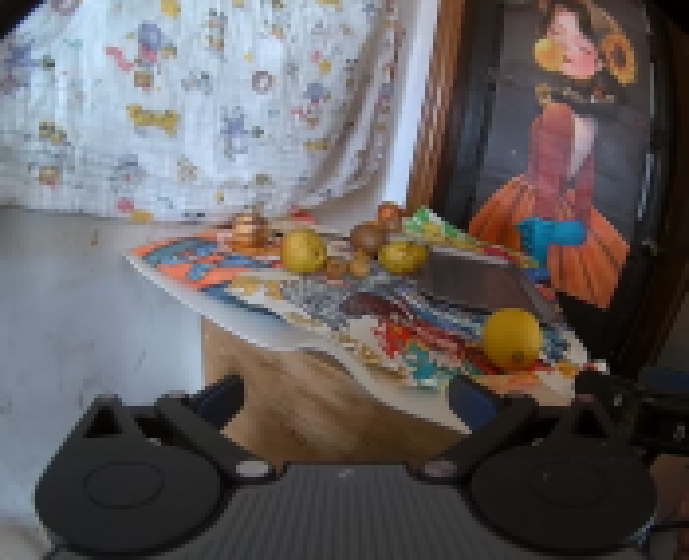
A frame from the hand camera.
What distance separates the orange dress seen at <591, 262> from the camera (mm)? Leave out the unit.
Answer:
836
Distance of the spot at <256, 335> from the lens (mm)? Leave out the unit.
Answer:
231
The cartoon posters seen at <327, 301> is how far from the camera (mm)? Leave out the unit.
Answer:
289
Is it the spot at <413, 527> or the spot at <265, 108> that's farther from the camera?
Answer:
spot at <265, 108>
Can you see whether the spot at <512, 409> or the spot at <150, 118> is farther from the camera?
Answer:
spot at <150, 118>
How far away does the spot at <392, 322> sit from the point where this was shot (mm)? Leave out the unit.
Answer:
276
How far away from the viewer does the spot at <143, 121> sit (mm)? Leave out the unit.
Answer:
253
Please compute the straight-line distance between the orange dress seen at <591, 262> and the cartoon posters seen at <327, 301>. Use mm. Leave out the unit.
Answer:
1008
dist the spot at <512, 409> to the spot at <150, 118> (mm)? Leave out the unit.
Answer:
393
